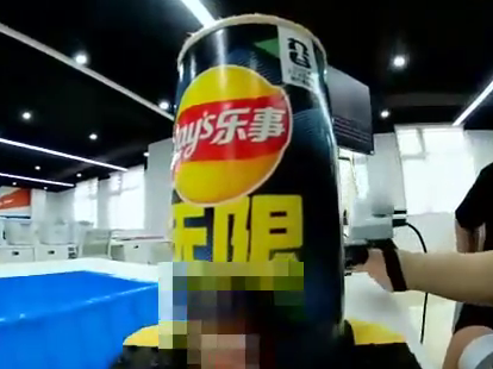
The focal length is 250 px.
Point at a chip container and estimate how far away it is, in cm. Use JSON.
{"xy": [254, 248], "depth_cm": 6.8}
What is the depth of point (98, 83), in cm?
259.6
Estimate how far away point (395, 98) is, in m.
3.335
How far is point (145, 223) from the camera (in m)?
4.439
